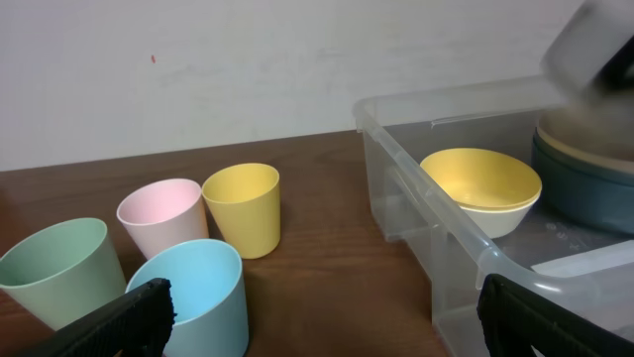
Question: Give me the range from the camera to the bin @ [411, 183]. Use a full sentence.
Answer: The bin @ [411, 183] lies at roughly 21.9 centimeters from the camera.

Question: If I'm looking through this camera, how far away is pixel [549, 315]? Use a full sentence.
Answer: The distance from the camera to pixel [549, 315] is 6.5 centimeters.

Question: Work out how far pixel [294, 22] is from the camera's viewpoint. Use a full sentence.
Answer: The distance from the camera to pixel [294, 22] is 51.8 centimeters.

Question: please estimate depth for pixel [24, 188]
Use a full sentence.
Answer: In camera coordinates, pixel [24, 188] has a depth of 51.3 centimeters.

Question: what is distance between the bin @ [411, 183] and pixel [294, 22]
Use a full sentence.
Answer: In the real scene, the bin @ [411, 183] and pixel [294, 22] are separated by 40.8 centimeters, point to point.

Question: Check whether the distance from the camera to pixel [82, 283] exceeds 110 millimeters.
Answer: Yes.

